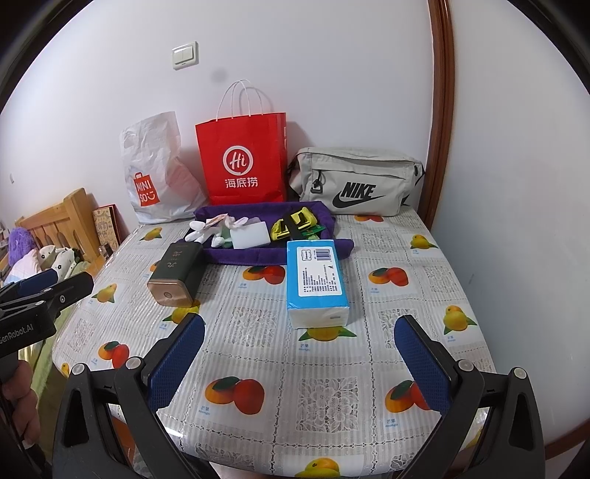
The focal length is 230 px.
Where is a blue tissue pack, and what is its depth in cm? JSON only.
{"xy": [316, 295], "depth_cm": 32.4}
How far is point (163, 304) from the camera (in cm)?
36.9
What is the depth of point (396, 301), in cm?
37.6
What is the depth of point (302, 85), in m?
0.535
